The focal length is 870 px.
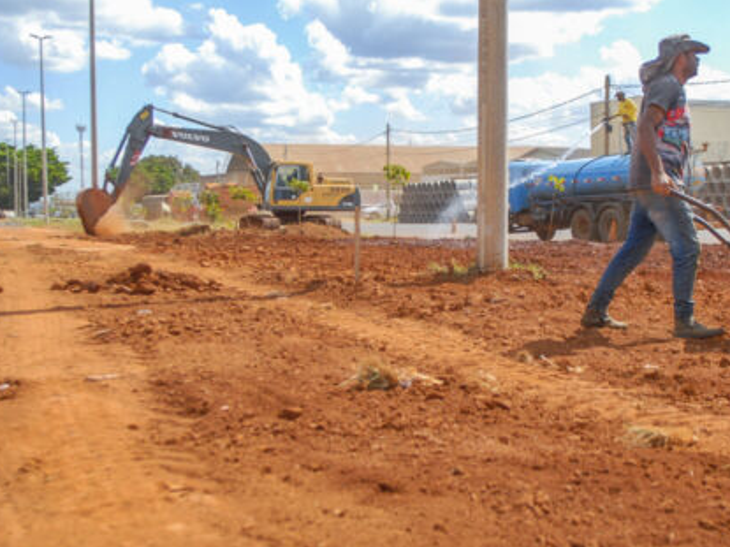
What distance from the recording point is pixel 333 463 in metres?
3.72

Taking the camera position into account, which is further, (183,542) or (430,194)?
(430,194)

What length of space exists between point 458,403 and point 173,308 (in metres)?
4.61

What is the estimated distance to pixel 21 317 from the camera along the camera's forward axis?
27.5 feet

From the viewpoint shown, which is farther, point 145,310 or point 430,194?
point 430,194

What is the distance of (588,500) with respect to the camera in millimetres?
3232

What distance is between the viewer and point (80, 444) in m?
4.10

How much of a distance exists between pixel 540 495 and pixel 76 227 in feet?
113

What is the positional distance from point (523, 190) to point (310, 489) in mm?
21033

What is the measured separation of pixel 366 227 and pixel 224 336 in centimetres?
3270

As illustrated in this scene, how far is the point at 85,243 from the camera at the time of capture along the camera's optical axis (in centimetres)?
2188

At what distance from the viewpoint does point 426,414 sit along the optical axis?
447cm

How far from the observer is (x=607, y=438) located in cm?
404

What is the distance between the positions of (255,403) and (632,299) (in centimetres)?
485

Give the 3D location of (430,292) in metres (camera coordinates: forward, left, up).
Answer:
(9.19, -0.70, -0.20)

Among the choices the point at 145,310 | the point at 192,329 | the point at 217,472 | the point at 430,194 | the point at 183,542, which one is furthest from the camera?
the point at 430,194

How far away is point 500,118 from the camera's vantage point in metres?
10.1

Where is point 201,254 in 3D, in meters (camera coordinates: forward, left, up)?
(16.38, 2.99, 0.36)

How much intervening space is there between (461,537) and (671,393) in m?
2.43

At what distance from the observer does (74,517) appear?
3.19 meters

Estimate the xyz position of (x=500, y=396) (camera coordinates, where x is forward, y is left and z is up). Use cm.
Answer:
(491, -77, -70)

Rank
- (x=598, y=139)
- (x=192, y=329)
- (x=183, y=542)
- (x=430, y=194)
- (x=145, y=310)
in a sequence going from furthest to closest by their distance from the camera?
1. (x=598, y=139)
2. (x=430, y=194)
3. (x=145, y=310)
4. (x=192, y=329)
5. (x=183, y=542)

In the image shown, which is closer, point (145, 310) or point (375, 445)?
point (375, 445)
